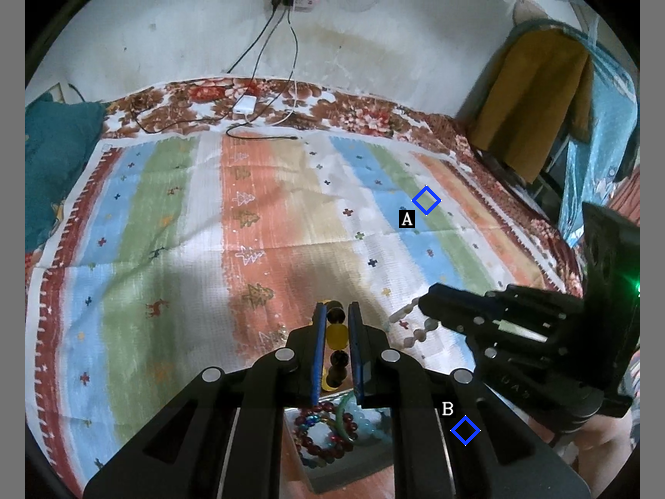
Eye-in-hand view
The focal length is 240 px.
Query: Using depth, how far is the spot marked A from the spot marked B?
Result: ~23.9 in.
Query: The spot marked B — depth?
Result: ~1.7 in.
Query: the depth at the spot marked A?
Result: ~23.0 in.
